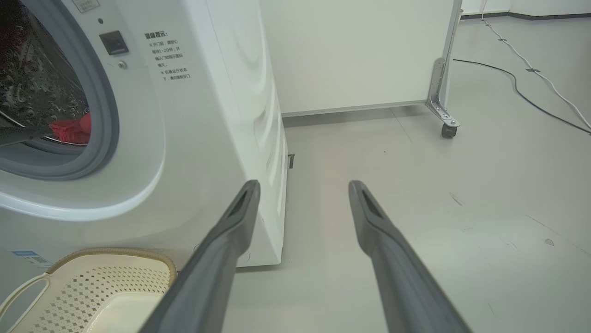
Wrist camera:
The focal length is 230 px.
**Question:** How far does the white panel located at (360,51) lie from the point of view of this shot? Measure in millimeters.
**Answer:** approx. 722 mm

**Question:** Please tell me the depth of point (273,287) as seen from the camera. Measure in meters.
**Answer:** approx. 0.442 m

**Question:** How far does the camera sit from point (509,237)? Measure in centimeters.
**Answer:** approx. 46.7 cm

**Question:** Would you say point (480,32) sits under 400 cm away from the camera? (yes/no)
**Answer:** yes

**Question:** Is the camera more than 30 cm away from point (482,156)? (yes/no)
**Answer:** yes

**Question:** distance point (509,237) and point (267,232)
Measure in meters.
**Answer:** approx. 0.512 m

